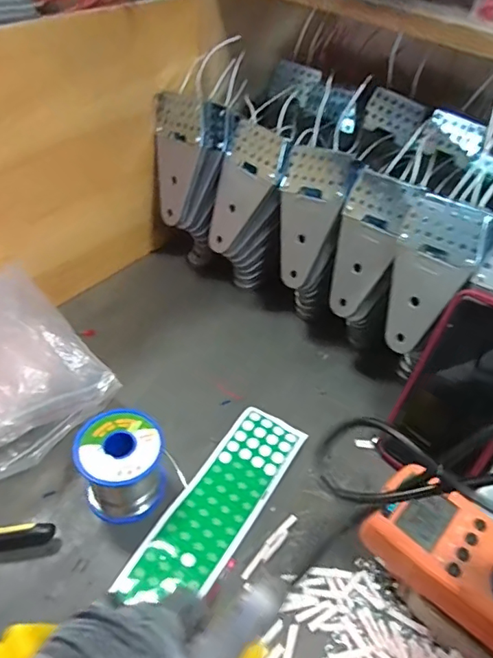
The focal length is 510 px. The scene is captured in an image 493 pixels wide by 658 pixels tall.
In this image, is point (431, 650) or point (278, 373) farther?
point (278, 373)

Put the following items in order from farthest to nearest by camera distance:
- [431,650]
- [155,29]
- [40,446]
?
[155,29] > [40,446] > [431,650]

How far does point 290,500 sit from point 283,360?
0.160 metres

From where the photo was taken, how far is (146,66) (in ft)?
1.699

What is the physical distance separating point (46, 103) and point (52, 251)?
14.9cm

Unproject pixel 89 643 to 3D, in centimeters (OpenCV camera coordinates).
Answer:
(-7.3, 14.6, 23.6)

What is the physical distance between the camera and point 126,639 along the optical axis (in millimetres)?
237

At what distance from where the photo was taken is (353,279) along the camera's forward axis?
49.3cm

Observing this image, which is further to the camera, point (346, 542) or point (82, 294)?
point (82, 294)

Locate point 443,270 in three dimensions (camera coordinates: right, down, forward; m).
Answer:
(0.165, -0.049, 0.423)

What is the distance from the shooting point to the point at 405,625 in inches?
13.98

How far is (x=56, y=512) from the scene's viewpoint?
1.348 feet

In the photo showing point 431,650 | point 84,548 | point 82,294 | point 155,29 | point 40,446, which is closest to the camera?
point 431,650

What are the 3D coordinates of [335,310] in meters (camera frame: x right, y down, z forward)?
(0.089, -0.018, 0.507)

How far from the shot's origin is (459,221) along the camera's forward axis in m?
0.404

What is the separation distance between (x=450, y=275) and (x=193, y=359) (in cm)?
26.1

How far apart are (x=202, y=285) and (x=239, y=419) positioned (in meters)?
0.198

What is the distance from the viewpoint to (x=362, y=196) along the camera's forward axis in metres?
0.478

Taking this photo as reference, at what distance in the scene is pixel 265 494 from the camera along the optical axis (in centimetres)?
43.2

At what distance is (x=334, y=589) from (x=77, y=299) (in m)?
0.411

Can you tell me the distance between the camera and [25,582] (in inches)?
14.65

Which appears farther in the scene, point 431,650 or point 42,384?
point 42,384

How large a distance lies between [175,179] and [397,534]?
41.6cm
